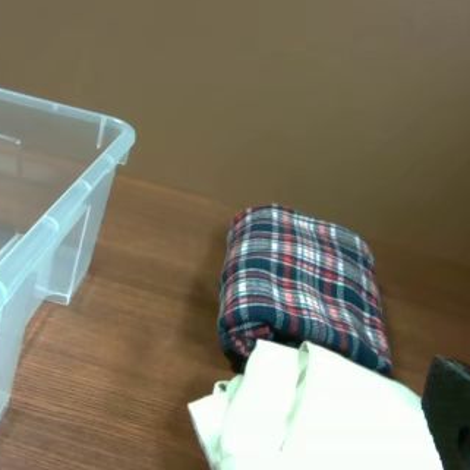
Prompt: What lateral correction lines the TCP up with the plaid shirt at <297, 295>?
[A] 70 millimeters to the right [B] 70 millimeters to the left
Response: [A]

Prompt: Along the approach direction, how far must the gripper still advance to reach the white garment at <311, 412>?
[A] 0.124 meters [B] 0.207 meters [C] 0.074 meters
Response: [A]

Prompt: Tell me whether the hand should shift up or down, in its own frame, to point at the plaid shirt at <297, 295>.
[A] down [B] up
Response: [A]

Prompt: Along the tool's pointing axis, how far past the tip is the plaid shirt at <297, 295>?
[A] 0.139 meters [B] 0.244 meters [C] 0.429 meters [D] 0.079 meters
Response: [B]

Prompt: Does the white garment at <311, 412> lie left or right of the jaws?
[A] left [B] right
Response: [B]

